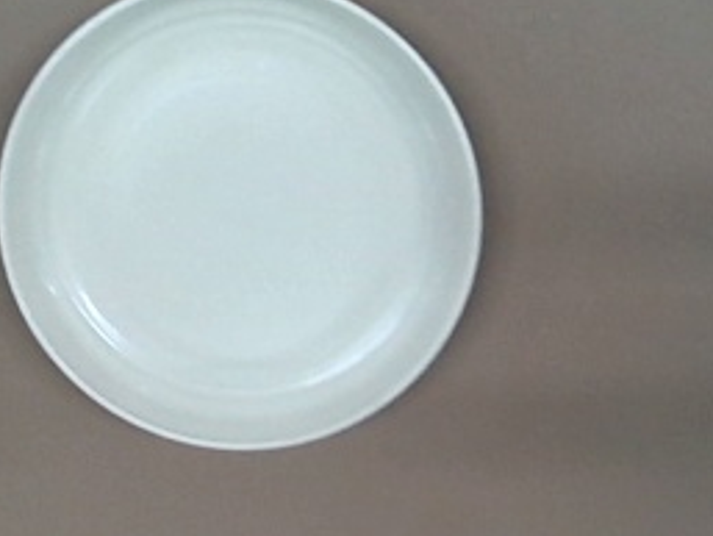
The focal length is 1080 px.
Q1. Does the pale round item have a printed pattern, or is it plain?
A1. Plain, with no printed pattern

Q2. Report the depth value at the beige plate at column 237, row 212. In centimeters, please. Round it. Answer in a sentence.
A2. Relative to the camera, the beige plate at column 237, row 212 sits at a depth of 46 centimeters.

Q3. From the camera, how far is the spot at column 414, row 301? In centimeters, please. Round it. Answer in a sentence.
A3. Looking through the camera, the spot at column 414, row 301 is about 47 centimeters away.

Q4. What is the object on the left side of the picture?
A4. It is a round, pale plate.

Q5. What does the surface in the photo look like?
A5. It is a plain, flat, brownish-grey surface.

